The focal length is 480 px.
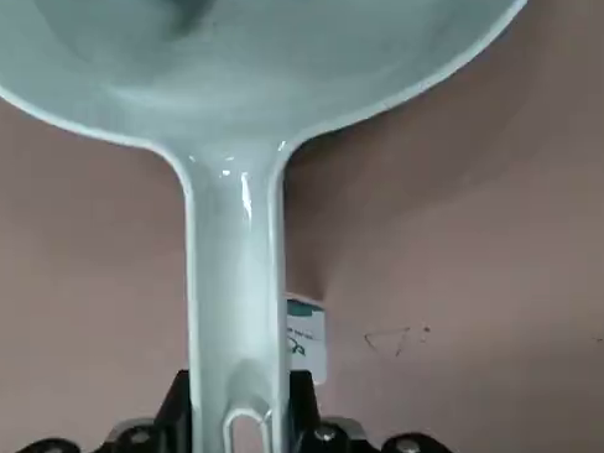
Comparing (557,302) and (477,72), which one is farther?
(557,302)

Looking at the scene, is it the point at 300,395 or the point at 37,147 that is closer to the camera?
the point at 300,395

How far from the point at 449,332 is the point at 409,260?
0.041m

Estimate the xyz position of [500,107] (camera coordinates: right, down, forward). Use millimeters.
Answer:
(85, -51, 210)

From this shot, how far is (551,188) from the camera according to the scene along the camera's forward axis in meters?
0.218

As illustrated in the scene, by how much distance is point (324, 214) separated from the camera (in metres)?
0.219

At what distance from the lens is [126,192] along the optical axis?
8.50 inches

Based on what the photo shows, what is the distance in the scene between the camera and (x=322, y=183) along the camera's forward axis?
21.6 cm

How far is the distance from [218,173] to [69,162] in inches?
4.16

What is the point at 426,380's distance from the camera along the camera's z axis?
0.778 ft

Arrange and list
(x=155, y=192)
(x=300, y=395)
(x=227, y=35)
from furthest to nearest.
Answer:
(x=155, y=192) → (x=227, y=35) → (x=300, y=395)

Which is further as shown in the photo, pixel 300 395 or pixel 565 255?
pixel 565 255

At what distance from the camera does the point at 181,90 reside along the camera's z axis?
18.6cm

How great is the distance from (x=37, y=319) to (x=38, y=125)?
0.311 ft

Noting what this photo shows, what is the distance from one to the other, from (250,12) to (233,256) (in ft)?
0.354

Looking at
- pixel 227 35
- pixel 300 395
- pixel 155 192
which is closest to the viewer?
pixel 300 395

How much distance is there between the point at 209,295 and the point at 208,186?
0.033m

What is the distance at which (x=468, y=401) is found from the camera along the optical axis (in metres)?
0.240

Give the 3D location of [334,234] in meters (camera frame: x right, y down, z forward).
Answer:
(0.015, 0.004, 0.221)

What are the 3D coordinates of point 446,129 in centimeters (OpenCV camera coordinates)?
(6.2, -4.2, 21.1)

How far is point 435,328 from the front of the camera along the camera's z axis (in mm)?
231

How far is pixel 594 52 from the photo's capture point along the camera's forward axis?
205 mm

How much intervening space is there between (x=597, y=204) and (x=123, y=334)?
0.748 feet
